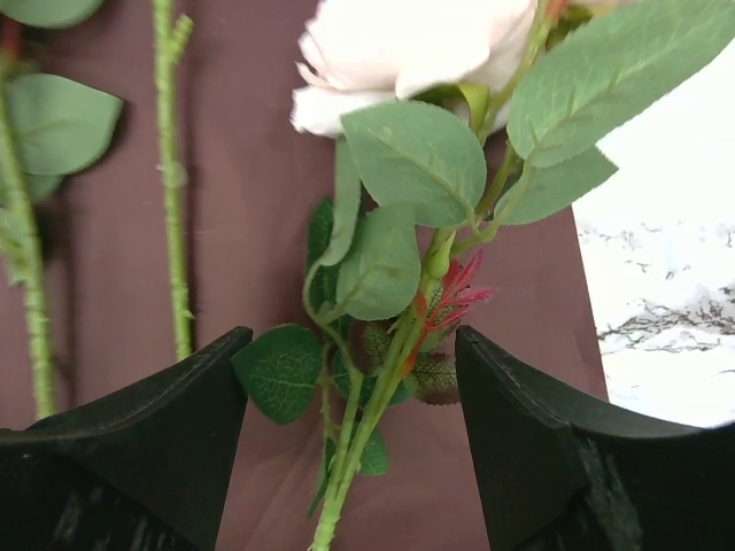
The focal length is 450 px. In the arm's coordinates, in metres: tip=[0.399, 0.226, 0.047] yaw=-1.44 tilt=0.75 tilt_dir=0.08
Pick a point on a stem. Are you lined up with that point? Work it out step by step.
Stem: at (169, 39)
Where the gripper would land if lowered straight down: (352, 336)
Error right in the picture ~ -0.060 m
Error up in the picture ~ 0.099 m
Picture right, in the arm's axes = (cos(yaw), sin(yaw)) = (cos(-1.44), sin(-1.44)) = (0.130, -0.991)
Picture up, in the arm's axes = (-sin(yaw), cos(yaw)) = (0.991, 0.130)
Move = error right * picture right + error up * picture up = -0.060 * (0.130, -0.991) + 0.099 * (0.991, 0.130) = (0.090, 0.072) m
Goal = tip + move = (0.399, 0.226) + (0.090, 0.072) = (0.489, 0.298) m
Length of the move = sqrt(0.090**2 + 0.072**2) = 0.115 m
Lined up (within 0.02 m)? 0.115 >= 0.02, so no
